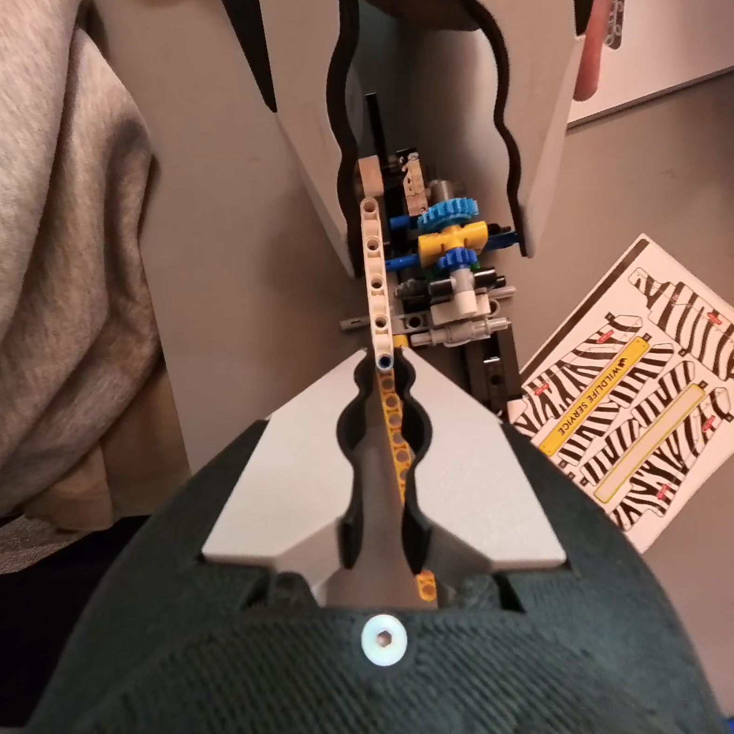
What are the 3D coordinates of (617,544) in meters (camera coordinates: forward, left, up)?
(0.062, -0.045, -0.032)

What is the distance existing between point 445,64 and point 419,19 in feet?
0.139

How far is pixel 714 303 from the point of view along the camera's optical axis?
17.5cm

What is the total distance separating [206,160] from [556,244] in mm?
183

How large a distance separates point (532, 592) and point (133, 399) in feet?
0.826

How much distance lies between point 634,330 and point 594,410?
4.4 cm

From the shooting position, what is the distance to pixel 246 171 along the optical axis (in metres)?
0.199

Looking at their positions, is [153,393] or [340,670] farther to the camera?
[153,393]

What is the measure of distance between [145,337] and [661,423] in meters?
0.284

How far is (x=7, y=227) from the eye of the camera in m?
0.137

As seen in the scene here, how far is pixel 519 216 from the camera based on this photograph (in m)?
0.134

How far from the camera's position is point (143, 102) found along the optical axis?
205 mm

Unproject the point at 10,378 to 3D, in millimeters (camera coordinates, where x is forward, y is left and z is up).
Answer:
(164, 147, -6)

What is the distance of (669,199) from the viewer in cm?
17.8

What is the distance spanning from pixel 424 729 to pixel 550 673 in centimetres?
1.7

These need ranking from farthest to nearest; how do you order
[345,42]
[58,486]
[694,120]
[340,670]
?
[58,486]
[694,120]
[345,42]
[340,670]

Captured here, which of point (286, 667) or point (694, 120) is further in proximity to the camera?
point (694, 120)

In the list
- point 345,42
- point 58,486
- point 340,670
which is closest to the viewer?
point 340,670

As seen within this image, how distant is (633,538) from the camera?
177mm

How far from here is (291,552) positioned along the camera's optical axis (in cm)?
6.4

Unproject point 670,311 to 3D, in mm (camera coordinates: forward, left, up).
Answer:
(178, -151, 27)

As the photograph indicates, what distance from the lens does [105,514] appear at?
24.3 centimetres

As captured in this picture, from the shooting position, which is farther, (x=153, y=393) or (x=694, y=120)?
(x=153, y=393)
